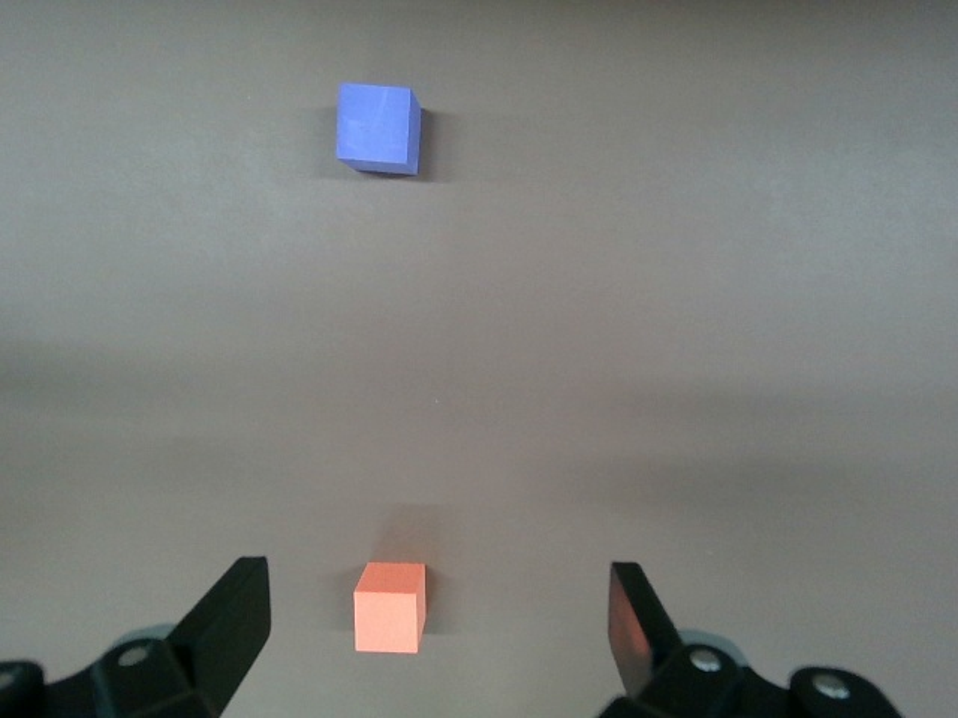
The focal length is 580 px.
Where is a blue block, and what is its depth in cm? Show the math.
Location: (377, 118)
Endpoints: (376, 171), (381, 86)
Span in pixels = √((381 − 376)² + (171 − 86)²) = 85 px
Real span ≈ 6.7 cm
Distance from the camera = focal length × real span / span in pixels = 580 × 6.7 / 85 = 45.7 cm
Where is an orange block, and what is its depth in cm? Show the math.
Location: (391, 590)
Endpoints: (389, 563), (389, 651)
Span in pixels = 651 − 563 = 88 px
Real span ≈ 8.2 cm
Distance from the camera = focal length × real span / span in pixels = 580 × 8.2 / 88 = 54.0 cm
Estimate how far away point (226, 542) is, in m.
0.60
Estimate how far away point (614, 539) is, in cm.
58.6
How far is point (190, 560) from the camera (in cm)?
60.5
